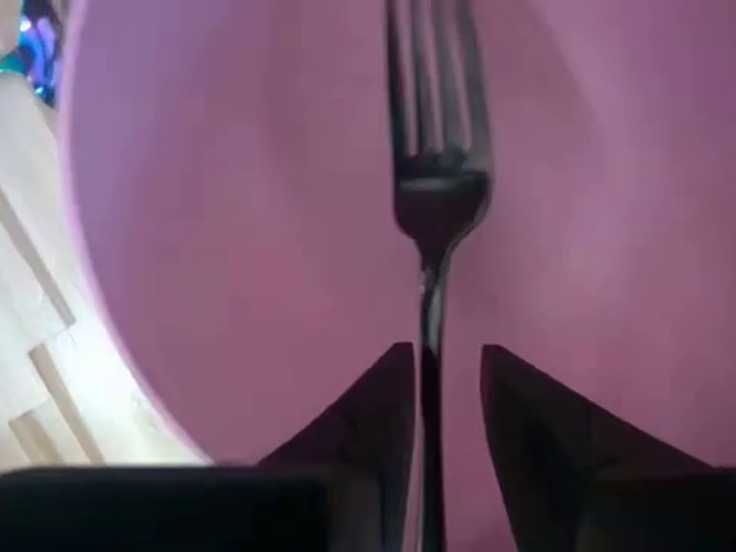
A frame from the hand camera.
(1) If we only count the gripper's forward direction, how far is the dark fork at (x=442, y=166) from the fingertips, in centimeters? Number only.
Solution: 5.0
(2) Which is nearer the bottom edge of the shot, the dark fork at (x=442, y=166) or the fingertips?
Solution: the fingertips
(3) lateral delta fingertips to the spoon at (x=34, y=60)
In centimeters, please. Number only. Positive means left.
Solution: +15.8
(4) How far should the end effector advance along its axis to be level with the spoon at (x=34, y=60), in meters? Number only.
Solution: 0.119
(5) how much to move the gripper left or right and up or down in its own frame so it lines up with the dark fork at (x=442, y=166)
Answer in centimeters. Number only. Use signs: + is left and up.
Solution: (-0.1, +3.5)
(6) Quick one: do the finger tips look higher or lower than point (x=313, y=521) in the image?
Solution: higher
